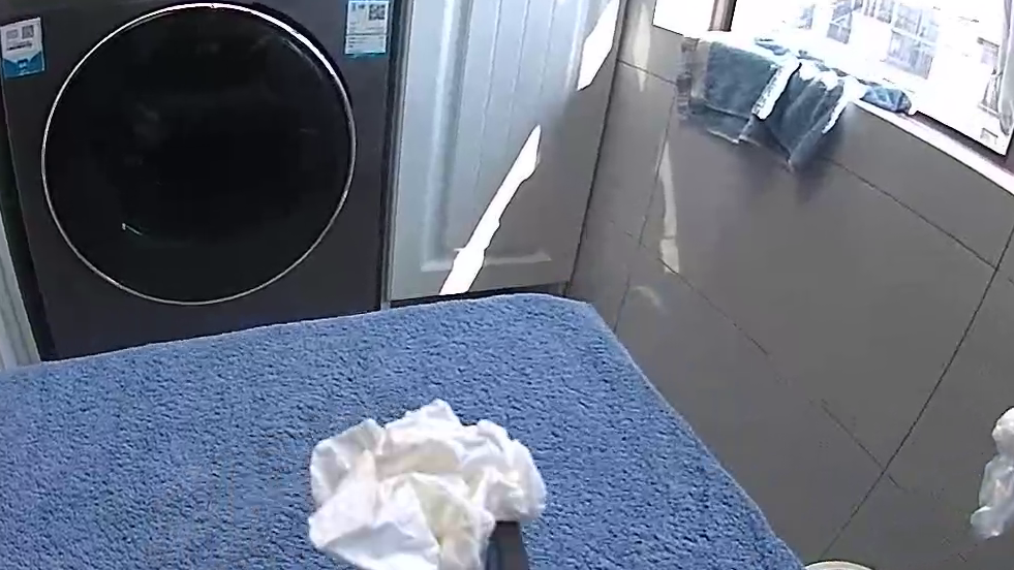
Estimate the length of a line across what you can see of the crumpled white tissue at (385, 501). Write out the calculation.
True size ≈ 3.8 cm
Edge pixels: (309, 468), (487, 546)
Size in pixels = √((487 − 309)² + (546 − 468)²) = 194 px
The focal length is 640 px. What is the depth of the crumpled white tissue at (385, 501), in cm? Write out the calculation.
Depth = focal length × true size ÷ size in pixels = 640 × 3.8 ÷ 194 = 12.5 cm
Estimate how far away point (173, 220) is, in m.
0.895
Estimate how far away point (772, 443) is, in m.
0.867
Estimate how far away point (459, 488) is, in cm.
11.8
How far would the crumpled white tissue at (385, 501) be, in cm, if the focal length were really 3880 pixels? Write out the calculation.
Depth = focal length × true size ÷ size in pixels = 3880 × 3.8 ÷ 194 = 76.0 cm
